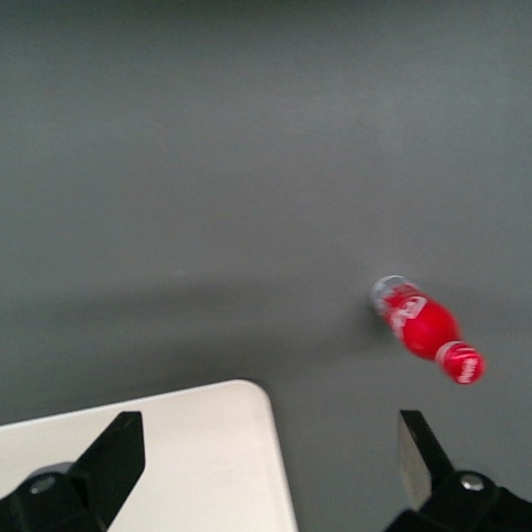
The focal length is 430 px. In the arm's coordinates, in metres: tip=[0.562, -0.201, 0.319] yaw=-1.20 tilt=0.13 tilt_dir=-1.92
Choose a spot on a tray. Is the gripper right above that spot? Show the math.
Tray: pixel (177, 450)
Where the gripper would land: (257, 257)
Error right in the picture ~ -0.103 m
Error up in the picture ~ -0.229 m
Picture right, in the arm's axes = (cos(yaw), sin(yaw)) = (cos(-1.20), sin(-1.20)) = (0.362, -0.932)
Picture up, in the arm's axes = (-sin(yaw), cos(yaw)) = (0.932, 0.362)
Move = error right * picture right + error up * picture up = -0.103 * (0.362, -0.932) + (-0.229) * (0.932, 0.362) = (-0.251, 0.013) m
Goal = tip + move = (0.562, -0.201) + (-0.251, 0.013) = (0.311, -0.188) m
Length of the move = sqrt((-0.251)**2 + 0.013**2) = 0.251 m
Lined up (within 0.02 m)? 0.251 >= 0.02, so no
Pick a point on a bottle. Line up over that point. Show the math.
Bottle: pixel (423, 326)
Where the gripper would land: (257, 257)
Error right in the picture ~ 0.137 m
Error up in the picture ~ -0.040 m
Picture right, in the arm's axes = (cos(yaw), sin(yaw)) = (cos(-1.20), sin(-1.20)) = (0.362, -0.932)
Picture up, in the arm's axes = (-sin(yaw), cos(yaw)) = (0.932, 0.362)
Move = error right * picture right + error up * picture up = 0.137 * (0.362, -0.932) + (-0.040) * (0.932, 0.362) = (0.012, -0.142) m
Goal = tip + move = (0.562, -0.201) + (0.012, -0.142) = (0.574, -0.343) m
Length of the move = sqrt(0.012**2 + (-0.142)**2) = 0.143 m
Already lined up (within 0.02 m)? 0.143 >= 0.02, so no
